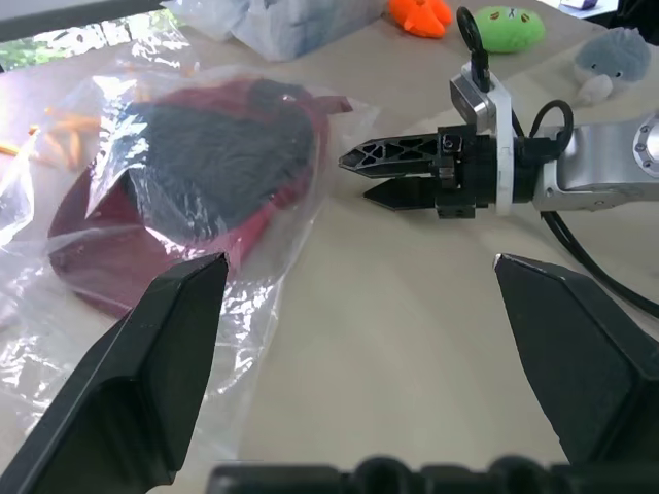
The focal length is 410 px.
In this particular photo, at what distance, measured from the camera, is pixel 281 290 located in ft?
0.937

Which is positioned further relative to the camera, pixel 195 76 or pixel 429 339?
pixel 195 76

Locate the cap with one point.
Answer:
(197,166)

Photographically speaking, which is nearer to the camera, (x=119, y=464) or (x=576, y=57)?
(x=119, y=464)

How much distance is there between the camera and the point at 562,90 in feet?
1.429

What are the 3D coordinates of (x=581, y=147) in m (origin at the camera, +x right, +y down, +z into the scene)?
(0.164, -0.066, 0.262)

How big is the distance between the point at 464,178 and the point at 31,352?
0.306 m

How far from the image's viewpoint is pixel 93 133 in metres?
0.344

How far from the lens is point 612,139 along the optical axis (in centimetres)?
25.5

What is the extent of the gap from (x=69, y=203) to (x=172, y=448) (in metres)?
0.294

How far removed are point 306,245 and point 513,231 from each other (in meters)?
0.170

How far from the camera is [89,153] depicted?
0.330 metres

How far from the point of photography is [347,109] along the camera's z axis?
0.387 metres

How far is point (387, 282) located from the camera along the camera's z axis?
0.298 meters

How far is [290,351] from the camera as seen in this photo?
10.35 inches

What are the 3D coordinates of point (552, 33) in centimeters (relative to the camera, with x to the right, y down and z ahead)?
(28.0, -27.2, 50.5)

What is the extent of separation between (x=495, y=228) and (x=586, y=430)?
0.283m
